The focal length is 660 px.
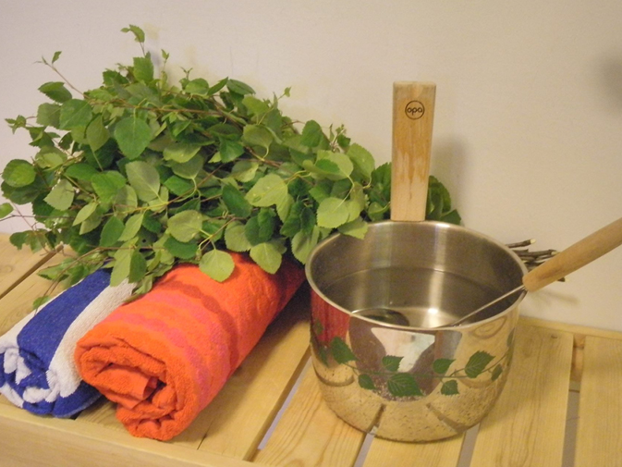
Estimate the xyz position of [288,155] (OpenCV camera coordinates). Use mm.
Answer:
(-22, -77, 648)

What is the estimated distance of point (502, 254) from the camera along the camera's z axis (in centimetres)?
60

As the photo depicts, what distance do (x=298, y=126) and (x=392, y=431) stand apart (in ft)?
1.14

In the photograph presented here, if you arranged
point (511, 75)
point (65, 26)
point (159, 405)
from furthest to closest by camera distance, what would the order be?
point (65, 26)
point (511, 75)
point (159, 405)

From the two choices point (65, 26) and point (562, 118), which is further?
point (65, 26)

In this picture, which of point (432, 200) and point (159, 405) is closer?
point (159, 405)

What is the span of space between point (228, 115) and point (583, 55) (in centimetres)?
33

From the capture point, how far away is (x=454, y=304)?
66 centimetres

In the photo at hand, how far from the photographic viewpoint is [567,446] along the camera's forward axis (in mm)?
825

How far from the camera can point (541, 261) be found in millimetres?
652

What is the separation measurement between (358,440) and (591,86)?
0.38 meters

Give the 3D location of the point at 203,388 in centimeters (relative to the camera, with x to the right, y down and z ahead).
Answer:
(-9, 13, 53)

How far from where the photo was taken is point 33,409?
0.56 m

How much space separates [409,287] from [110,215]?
30 centimetres

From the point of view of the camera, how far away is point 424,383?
50cm

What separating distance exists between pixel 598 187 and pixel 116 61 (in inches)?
21.2

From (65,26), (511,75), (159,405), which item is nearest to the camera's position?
(159,405)

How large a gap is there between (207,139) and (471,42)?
0.27 metres

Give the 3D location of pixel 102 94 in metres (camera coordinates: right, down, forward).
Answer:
(-0.20, -0.13, 0.63)

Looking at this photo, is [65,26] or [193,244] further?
[65,26]

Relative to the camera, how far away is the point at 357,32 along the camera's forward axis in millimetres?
655

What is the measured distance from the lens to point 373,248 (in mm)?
647

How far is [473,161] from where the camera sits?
2.19 ft
